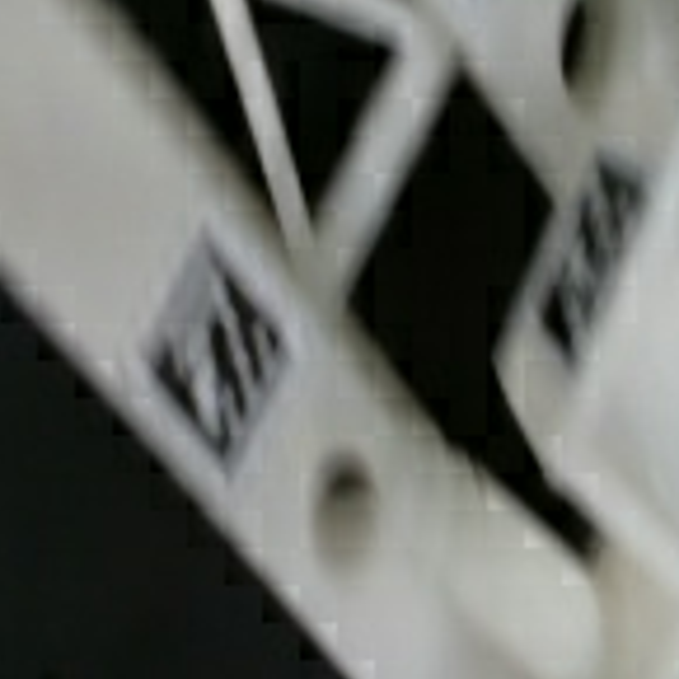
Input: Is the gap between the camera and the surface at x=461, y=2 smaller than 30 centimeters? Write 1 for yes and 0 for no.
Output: 1
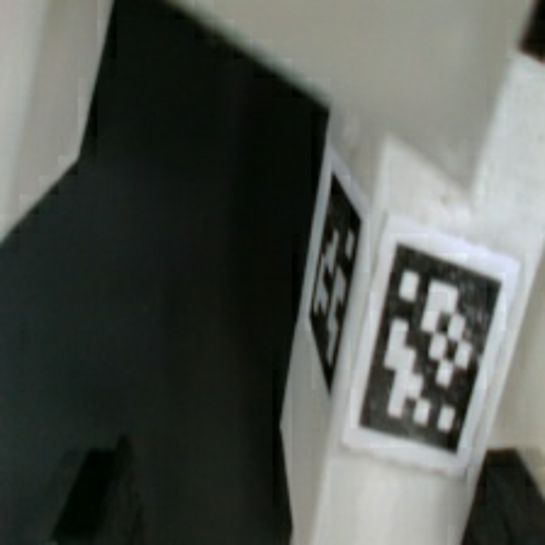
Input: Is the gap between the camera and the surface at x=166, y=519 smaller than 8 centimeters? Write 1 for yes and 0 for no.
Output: 0
